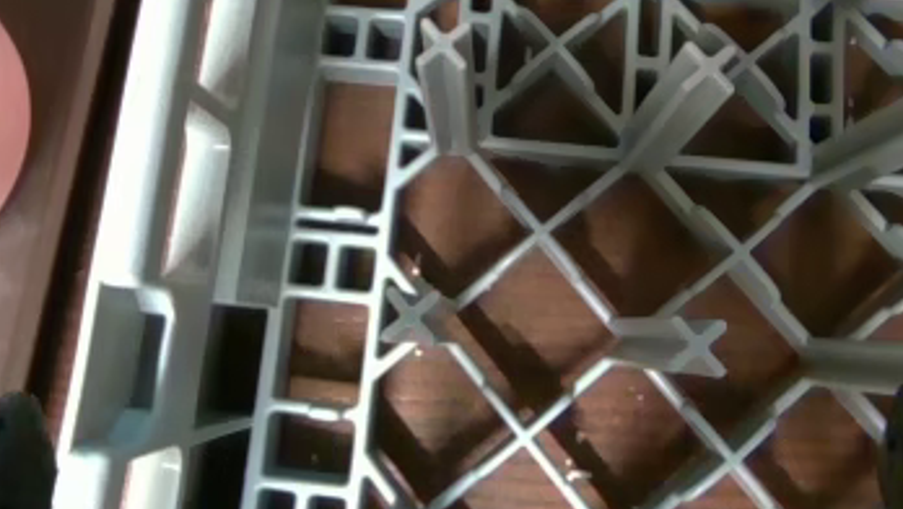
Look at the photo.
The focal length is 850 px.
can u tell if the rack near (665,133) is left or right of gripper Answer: right
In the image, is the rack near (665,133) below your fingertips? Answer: no
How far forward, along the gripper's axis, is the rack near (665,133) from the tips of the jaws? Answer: 4.4 in
